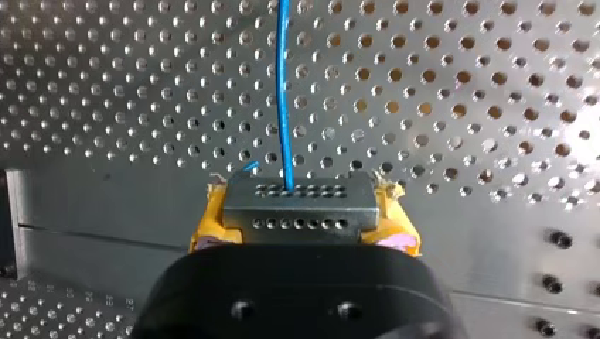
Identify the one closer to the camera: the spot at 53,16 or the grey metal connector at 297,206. grey metal connector at 297,206
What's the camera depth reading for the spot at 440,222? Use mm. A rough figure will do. 276
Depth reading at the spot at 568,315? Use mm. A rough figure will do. 268
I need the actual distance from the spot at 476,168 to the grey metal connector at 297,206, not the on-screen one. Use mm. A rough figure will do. 185
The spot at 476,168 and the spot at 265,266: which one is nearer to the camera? spot at 265,266
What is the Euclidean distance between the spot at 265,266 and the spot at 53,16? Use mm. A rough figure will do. 325
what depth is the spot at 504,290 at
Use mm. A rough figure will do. 274
